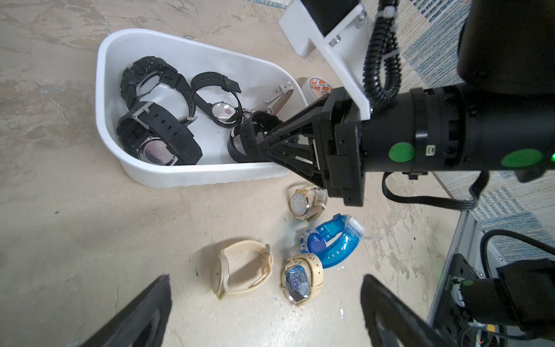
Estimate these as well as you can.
For this image, determine the depth of the surface at (108, 101). Roughly is fine.
17cm

Is the distance from the camera to the surface at (216, 240) smaller than the distance from the camera to the surface at (319, 209)?
yes

Camera distance of the surface at (270, 45)? Roughly is fine.
44cm

Who is nearer to the camera, the surface at (192, 266) or the surface at (409, 318)?
the surface at (409, 318)

What's the range from the camera to the surface at (132, 183)? Roughly is fine.
20cm

